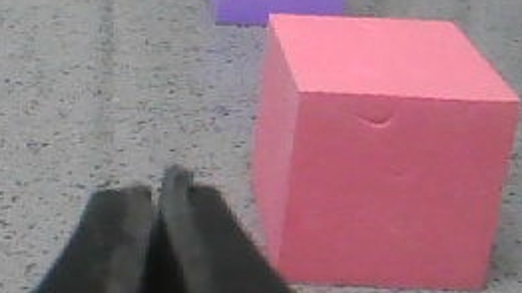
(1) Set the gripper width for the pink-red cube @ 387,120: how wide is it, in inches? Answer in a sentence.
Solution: To fit around the pink-red cube @ 387,120, the fingers should spread 3.0 inches.
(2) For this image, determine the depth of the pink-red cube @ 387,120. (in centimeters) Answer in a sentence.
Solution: The distance from the camera to the pink-red cube @ 387,120 is 25.8 centimeters.
